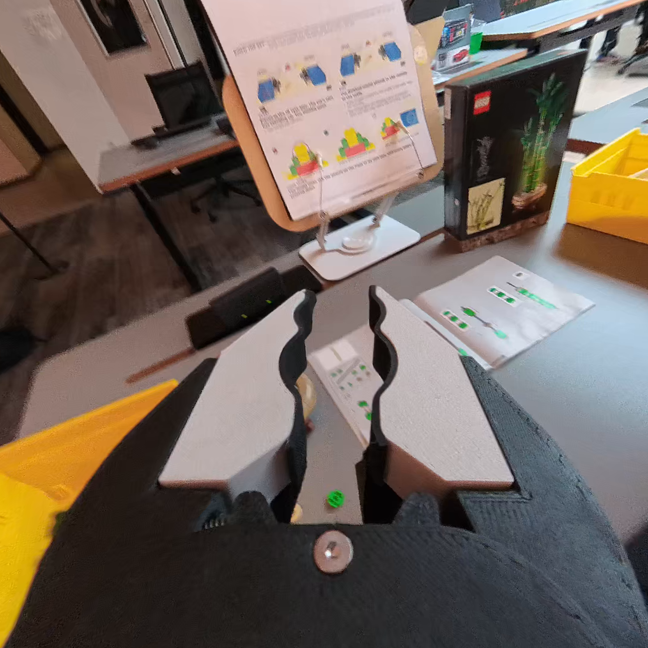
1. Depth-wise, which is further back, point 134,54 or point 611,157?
point 134,54
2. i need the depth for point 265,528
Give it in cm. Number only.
5.4
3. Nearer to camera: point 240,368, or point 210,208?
point 240,368
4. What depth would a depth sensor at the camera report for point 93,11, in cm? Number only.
308.9
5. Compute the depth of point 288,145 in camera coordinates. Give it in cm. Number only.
50.0
